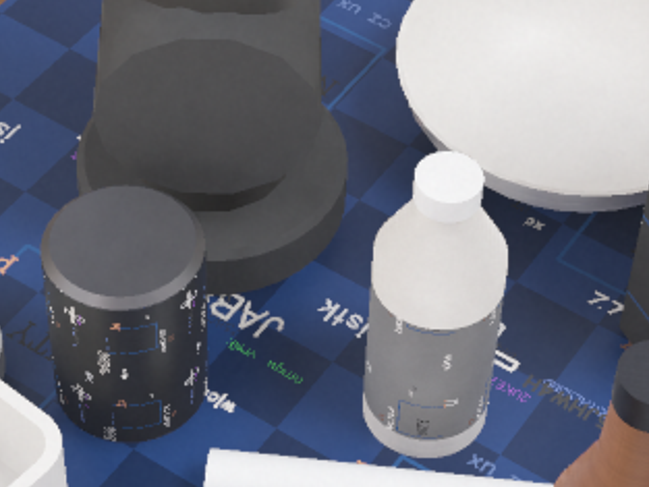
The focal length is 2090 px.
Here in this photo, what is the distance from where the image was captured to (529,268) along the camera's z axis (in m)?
1.091

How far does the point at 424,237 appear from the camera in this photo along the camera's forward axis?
2.996 feet

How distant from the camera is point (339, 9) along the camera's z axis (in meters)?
1.214

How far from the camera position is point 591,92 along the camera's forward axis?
3.840ft

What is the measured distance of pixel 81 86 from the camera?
116.7 cm

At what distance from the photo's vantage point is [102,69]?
0.974m

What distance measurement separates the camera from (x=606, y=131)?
115.1 cm

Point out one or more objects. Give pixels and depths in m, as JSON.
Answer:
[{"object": "can", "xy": [127, 311], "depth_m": 0.933}, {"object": "bowl", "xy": [548, 69], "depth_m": 1.180}]

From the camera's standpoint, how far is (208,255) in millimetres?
1048
